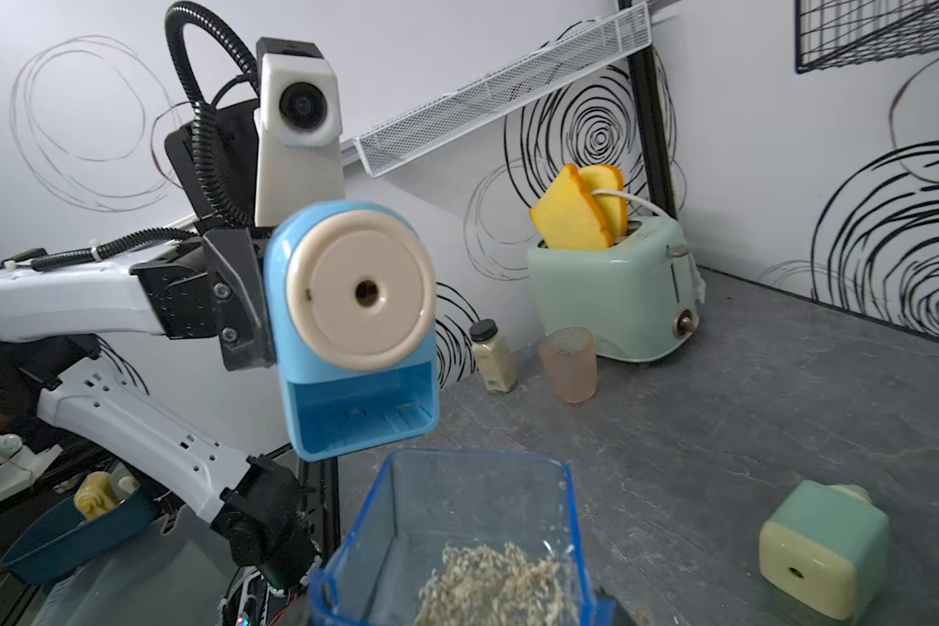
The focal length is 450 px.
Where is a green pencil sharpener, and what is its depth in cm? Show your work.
Pixel: (825, 537)
Edges: (786, 614), (863, 489)
Apparent size = √((863 − 786)² + (614 − 489)²) = 147 px
True size ≈ 10.6 cm
Depth = focal length × true size / apparent size = 450 × 10.6 / 147 = 32.4 cm
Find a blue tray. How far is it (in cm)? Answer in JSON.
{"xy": [59, 543], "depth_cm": 73.6}
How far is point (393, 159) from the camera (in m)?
0.65
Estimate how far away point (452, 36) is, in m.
0.67
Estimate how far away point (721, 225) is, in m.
0.76
